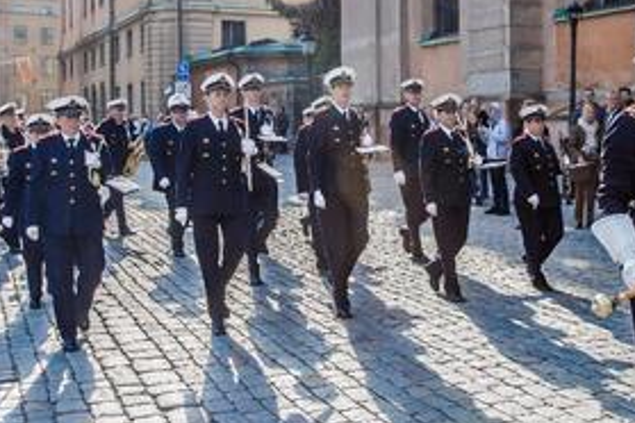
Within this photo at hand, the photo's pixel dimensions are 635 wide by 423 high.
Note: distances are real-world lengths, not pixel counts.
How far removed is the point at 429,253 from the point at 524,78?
9836 millimetres

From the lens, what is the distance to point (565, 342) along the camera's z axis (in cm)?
729

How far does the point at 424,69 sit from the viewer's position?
2510 centimetres

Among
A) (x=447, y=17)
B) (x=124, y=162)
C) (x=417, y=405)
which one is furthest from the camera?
(x=447, y=17)

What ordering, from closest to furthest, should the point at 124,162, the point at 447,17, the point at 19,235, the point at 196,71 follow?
the point at 19,235
the point at 124,162
the point at 447,17
the point at 196,71

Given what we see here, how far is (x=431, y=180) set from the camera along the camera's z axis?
29.5 ft

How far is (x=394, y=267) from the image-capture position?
10.9m

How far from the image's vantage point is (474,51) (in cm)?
2146

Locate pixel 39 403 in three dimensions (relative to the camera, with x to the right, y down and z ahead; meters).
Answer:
(-1.61, 1.11, 6.05)

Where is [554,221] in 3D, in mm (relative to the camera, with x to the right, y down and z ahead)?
(2176, 88, 9444)

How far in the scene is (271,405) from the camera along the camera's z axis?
590 centimetres

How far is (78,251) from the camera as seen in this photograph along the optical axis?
7.67 metres

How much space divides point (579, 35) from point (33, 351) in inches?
599

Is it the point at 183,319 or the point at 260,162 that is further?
the point at 260,162

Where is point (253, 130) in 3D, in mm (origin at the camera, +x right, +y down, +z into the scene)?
(-768, -979, 12308)

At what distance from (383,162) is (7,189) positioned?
1778 centimetres

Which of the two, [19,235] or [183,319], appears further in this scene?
[19,235]

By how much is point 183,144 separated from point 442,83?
17.0 metres

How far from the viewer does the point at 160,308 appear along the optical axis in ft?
29.3

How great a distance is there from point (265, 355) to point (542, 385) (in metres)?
1.91

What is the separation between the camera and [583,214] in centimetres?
1351

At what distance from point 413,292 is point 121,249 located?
484cm

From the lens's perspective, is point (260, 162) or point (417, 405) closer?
point (417, 405)
